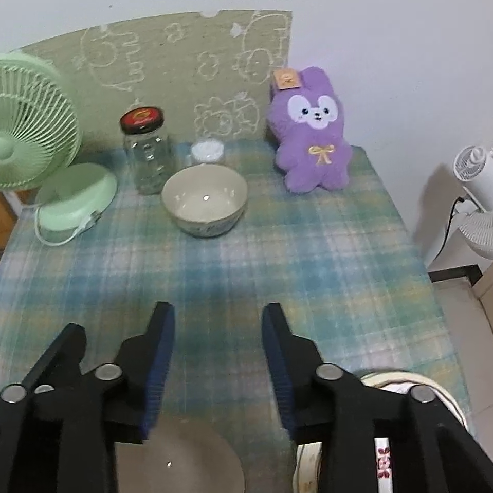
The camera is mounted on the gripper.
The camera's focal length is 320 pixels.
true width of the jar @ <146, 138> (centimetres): 6.9
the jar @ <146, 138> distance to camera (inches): 18.1
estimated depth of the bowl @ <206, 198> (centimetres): 48.4
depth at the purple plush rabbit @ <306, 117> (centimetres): 47.8
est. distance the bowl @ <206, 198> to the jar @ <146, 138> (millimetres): 132
